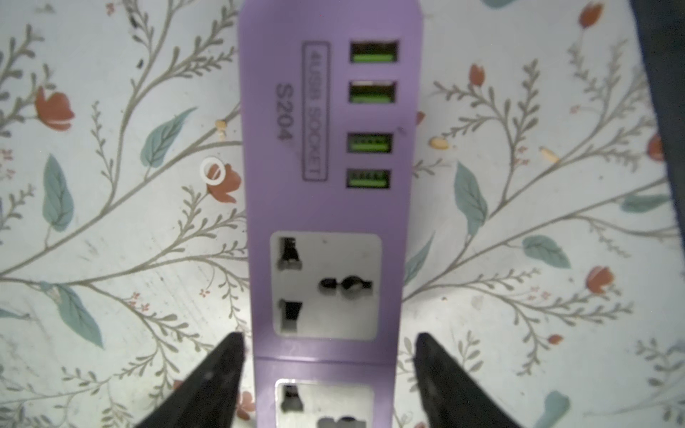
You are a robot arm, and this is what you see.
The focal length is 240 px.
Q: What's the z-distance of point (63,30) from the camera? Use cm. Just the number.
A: 8.9
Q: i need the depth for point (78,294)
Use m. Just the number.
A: 0.112
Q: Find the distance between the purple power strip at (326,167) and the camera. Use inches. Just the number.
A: 2.6
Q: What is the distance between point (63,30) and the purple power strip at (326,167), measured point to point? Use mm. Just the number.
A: 114
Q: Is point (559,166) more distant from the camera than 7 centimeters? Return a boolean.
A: True
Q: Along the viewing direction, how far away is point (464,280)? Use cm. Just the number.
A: 10.3
